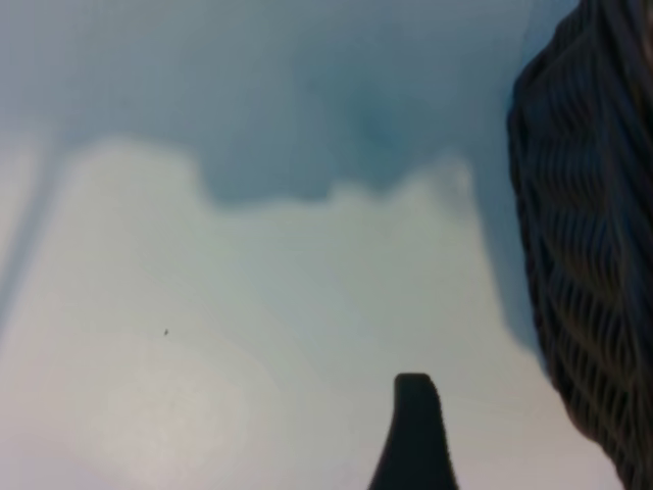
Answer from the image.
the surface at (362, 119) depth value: 0.178 metres
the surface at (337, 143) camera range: 0.178 metres
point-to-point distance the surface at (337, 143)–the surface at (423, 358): 0.085 metres
